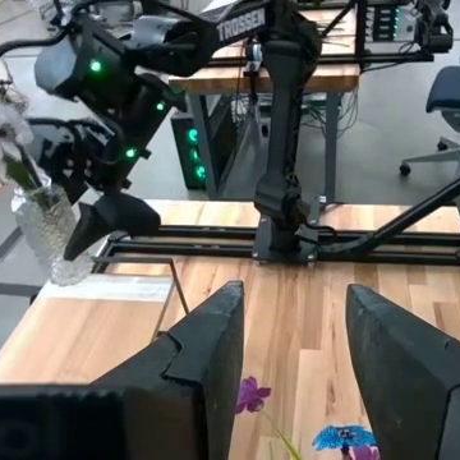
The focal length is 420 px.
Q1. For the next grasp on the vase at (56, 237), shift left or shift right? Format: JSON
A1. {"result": "left"}

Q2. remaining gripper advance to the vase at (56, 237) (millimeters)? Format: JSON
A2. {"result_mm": 314}

